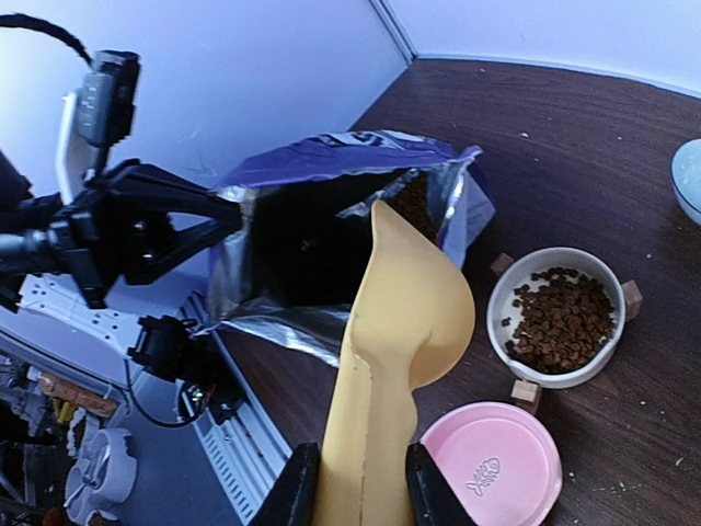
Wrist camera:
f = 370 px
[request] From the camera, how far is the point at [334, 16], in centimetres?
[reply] 65.8 cm
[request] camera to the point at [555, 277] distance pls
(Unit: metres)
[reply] 0.331 m
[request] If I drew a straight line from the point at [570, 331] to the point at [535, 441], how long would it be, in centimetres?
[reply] 9.8 cm
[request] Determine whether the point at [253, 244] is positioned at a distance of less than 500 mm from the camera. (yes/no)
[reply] Yes
